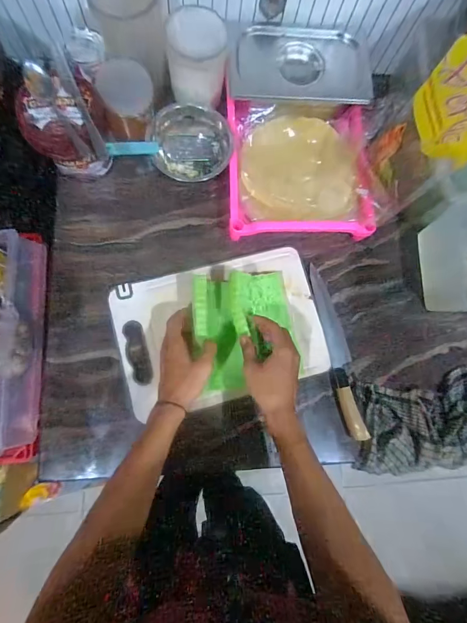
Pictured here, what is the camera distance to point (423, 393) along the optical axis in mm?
604

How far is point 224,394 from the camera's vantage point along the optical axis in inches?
22.18

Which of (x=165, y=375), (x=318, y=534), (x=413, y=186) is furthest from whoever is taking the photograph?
(x=413, y=186)

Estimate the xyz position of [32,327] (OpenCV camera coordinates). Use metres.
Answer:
(-0.343, 0.027, 0.571)

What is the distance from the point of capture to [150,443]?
40.9cm

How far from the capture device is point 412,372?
613 mm

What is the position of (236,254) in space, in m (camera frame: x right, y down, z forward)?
(0.006, -0.105, 0.614)

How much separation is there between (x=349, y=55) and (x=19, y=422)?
2.842 feet

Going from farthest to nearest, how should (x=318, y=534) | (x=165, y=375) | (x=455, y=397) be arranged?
1. (x=455, y=397)
2. (x=165, y=375)
3. (x=318, y=534)

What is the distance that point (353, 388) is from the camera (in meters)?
0.597

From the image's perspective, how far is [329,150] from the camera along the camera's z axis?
25.05 inches

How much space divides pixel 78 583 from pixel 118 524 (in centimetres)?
5.6

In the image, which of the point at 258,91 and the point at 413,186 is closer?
the point at 413,186

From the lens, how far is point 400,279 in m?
0.636

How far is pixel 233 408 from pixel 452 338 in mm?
430

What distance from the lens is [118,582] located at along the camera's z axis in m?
0.335

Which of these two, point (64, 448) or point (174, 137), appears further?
point (174, 137)

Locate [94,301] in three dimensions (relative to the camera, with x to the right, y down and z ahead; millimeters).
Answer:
(-244, -17, 585)

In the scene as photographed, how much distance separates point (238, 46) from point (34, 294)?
55.8cm

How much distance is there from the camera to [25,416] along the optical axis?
1.828ft

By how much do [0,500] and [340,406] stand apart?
3.162 ft

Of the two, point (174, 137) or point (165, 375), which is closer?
point (165, 375)

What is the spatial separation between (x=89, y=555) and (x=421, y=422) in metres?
0.547
